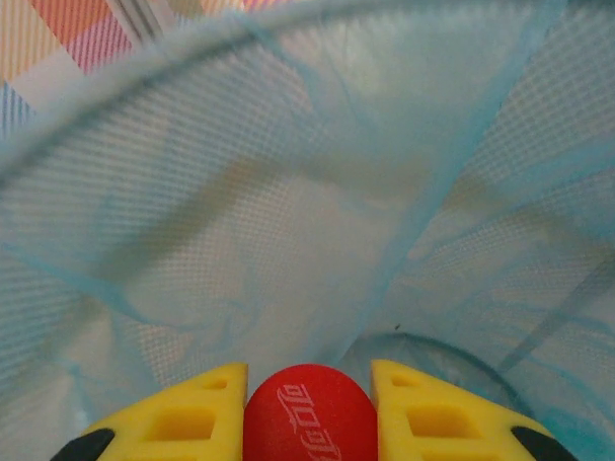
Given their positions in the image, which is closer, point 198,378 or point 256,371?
point 198,378

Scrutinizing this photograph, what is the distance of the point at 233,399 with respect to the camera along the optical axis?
0.230ft

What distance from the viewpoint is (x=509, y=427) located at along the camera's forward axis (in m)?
0.06

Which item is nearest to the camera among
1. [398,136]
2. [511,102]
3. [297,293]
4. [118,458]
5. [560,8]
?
[118,458]

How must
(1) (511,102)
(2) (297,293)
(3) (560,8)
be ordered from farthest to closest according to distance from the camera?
1. (2) (297,293)
2. (1) (511,102)
3. (3) (560,8)

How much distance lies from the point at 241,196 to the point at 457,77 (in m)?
0.09

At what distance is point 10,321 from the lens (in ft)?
0.36

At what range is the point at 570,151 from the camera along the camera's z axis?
0.13 metres

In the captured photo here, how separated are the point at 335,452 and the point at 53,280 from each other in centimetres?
10.1

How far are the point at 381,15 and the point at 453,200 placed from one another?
87 mm

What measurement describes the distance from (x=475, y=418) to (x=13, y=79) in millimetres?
661

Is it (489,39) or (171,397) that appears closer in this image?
(171,397)

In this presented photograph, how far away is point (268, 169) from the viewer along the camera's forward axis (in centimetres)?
15.2

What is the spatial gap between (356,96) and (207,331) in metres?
0.12

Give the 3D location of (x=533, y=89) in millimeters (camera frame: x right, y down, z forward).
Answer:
(68, -42, 119)

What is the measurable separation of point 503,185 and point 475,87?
1.81 inches

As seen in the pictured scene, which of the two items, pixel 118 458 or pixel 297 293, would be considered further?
pixel 297 293

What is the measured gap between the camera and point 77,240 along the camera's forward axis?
0.12 m

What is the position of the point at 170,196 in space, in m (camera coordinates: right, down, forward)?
(-0.047, -0.012, 0.135)

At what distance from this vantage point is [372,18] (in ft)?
0.38

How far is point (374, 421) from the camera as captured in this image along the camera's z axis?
6.9 cm

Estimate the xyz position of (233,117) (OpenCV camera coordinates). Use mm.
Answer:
(-24, -37, 130)

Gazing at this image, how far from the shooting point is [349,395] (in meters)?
0.07
